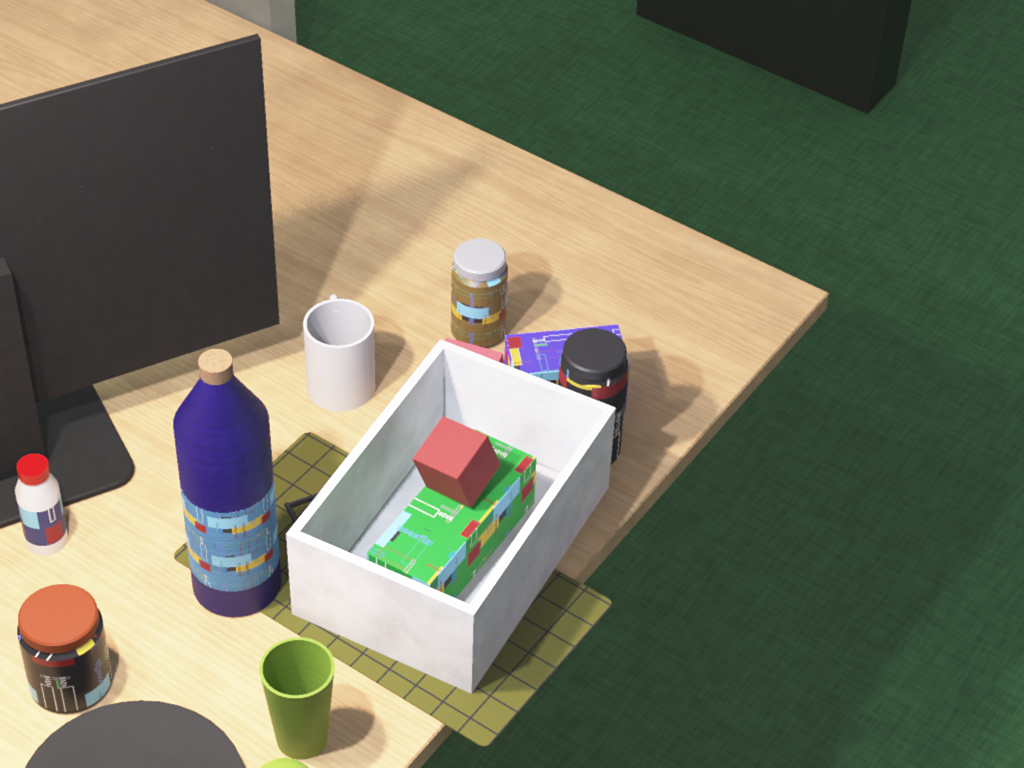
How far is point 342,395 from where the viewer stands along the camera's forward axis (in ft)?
7.592

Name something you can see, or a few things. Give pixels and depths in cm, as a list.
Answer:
- jar (64, 648): 198.0 cm
- mug (339, 354): 227.0 cm

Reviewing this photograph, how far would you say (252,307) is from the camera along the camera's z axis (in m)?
2.279

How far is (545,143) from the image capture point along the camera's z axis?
3837 mm

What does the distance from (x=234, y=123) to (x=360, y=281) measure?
40.8 cm

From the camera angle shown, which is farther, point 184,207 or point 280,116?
point 280,116

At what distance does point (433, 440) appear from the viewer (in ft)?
6.957

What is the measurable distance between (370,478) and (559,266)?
1.464ft

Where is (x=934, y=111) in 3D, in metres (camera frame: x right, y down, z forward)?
(0.763, -0.492, 3.932)

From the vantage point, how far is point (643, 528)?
10.555ft

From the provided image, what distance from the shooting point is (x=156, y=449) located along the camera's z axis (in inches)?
89.97

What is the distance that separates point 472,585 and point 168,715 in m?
0.330

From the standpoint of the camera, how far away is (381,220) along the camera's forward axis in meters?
2.549

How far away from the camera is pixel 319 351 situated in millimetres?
2274

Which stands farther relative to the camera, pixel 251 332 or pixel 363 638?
pixel 251 332

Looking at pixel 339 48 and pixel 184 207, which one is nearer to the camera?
pixel 184 207

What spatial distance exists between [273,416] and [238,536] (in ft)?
0.977

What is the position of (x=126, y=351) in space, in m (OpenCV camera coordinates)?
(-0.396, -0.033, 2.235)
